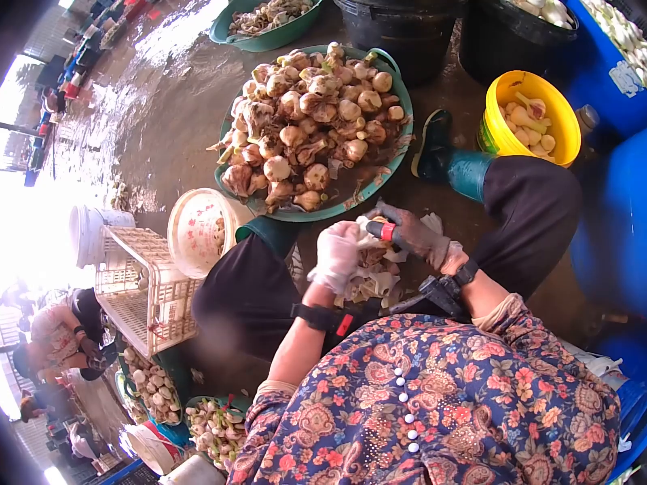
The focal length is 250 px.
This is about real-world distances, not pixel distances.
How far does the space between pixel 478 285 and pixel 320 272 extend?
0.241 metres

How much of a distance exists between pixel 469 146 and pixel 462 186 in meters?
0.244

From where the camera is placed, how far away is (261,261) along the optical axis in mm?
508

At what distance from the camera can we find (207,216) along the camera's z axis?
78.5cm

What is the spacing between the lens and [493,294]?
0.968 feet

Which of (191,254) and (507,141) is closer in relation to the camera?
(507,141)

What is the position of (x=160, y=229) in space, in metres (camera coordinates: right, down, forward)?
(-0.782, -0.068, 1.011)

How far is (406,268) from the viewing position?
67.9 centimetres

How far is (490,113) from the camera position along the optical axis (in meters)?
0.412

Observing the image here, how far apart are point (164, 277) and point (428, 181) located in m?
0.862

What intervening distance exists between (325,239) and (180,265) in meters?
0.486

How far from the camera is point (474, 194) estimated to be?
474 millimetres

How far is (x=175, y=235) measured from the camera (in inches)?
26.56

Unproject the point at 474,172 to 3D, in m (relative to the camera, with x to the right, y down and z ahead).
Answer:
(0.324, -0.156, 0.455)

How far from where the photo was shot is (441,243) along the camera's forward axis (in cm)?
33.3

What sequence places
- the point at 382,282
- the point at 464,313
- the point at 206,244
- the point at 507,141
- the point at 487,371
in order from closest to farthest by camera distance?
the point at 487,371
the point at 464,313
the point at 507,141
the point at 382,282
the point at 206,244

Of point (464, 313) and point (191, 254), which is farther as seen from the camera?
point (191, 254)

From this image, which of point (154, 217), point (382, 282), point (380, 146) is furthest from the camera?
point (154, 217)

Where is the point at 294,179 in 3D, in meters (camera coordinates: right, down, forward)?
(-0.072, -0.158, 0.608)

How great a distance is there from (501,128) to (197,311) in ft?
2.423

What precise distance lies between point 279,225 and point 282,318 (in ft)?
0.902

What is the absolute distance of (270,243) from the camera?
55.2 centimetres
